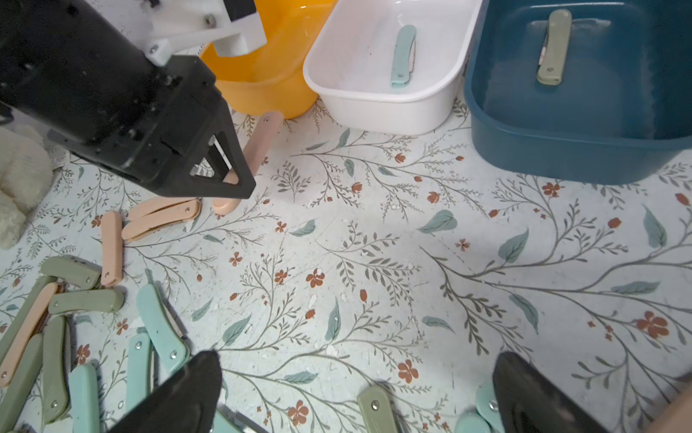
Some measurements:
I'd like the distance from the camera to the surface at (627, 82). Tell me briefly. Roughly 256 millimeters.
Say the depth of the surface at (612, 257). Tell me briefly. 207 millimeters from the camera.
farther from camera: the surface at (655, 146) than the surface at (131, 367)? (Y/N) N.
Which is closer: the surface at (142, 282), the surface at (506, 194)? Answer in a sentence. The surface at (506, 194) is nearer.
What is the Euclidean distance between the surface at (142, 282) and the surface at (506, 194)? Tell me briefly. Approximately 386 millimeters.
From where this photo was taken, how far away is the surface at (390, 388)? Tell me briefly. 217 millimeters or so.
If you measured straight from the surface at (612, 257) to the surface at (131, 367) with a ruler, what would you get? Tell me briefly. Just about 413 millimeters.
